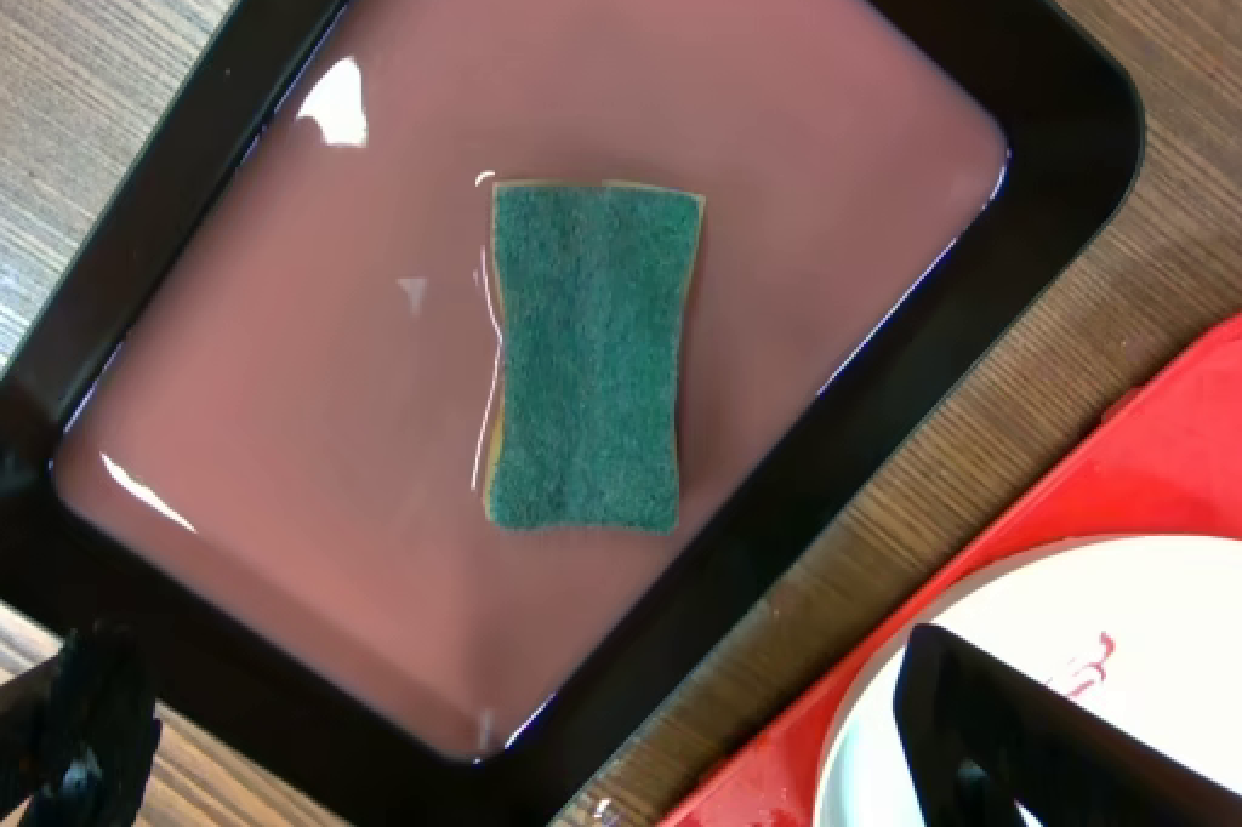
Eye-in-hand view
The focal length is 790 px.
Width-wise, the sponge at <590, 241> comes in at 4 centimetres.
